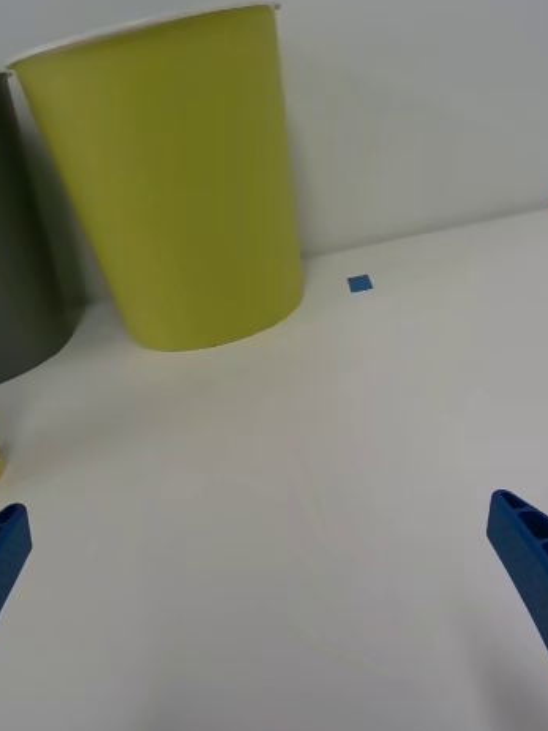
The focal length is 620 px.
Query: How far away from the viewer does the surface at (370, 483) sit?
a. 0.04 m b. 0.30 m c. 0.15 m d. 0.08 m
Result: b
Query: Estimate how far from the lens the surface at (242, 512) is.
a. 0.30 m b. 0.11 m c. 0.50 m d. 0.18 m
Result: a
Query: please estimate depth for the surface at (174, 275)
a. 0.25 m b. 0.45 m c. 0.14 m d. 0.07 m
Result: b
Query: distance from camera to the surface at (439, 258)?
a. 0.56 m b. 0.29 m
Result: a
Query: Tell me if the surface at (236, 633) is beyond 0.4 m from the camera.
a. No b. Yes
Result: a
